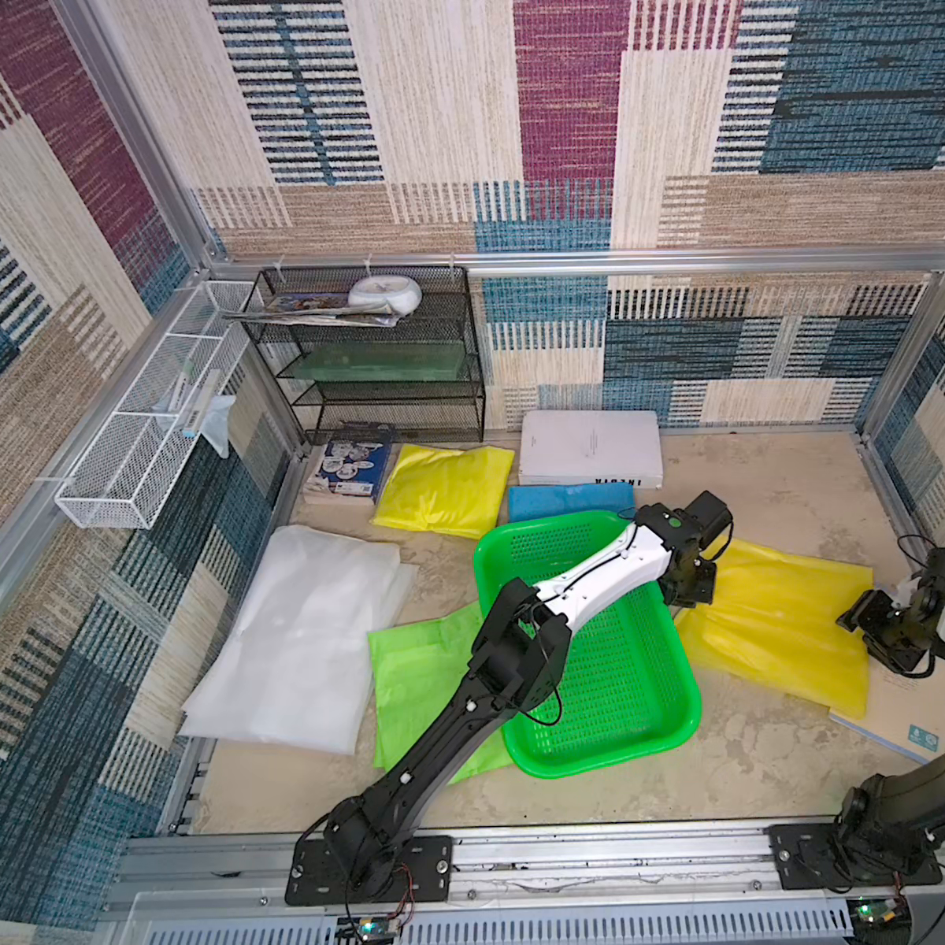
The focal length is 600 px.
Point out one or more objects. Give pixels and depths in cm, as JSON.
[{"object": "white flat box", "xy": [557, 446], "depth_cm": 116.1}]
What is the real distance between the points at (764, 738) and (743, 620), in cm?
17.3
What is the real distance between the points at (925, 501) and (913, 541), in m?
0.08
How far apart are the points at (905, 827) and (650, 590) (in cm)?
40.1
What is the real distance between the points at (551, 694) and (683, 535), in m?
0.25
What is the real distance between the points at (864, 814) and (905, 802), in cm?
8.6
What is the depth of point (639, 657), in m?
0.92
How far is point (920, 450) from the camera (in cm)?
110.6
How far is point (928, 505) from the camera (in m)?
1.09
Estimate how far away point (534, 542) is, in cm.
96.0
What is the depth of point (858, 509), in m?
1.12
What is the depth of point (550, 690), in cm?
65.6
